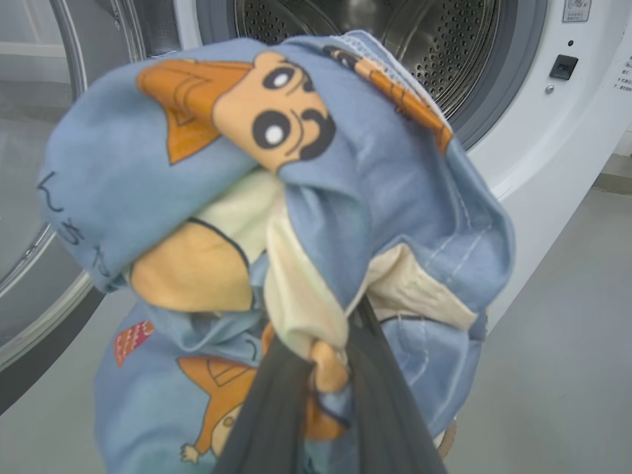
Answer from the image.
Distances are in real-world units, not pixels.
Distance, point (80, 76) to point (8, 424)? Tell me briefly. approx 482 millimeters
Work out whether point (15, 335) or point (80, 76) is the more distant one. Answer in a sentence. I think point (80, 76).
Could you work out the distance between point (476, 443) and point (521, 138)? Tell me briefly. 407 millimeters or so.
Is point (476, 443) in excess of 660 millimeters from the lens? No.
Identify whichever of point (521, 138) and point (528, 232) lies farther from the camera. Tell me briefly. Point (528, 232).
